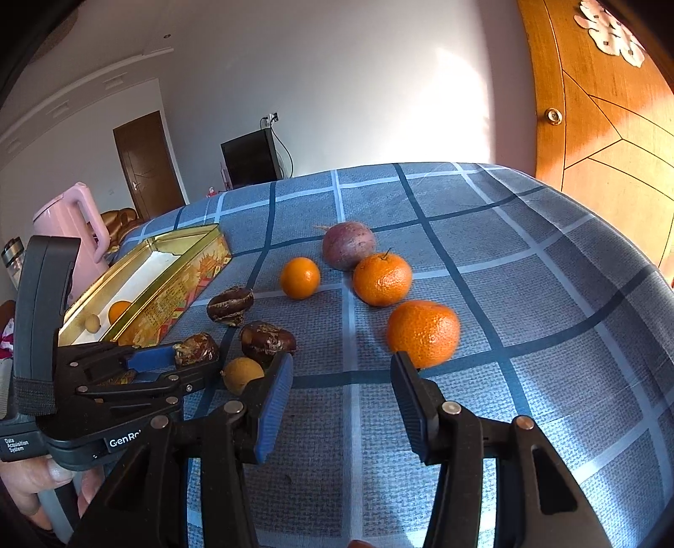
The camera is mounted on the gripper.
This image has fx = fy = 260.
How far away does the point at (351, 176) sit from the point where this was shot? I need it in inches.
15.1 in
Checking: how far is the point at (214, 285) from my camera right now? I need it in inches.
11.3 in
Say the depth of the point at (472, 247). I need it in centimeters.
25.1 cm
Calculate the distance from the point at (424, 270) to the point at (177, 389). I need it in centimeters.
22.7 cm
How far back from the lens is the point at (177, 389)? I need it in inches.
4.8 in
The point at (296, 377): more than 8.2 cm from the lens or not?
yes
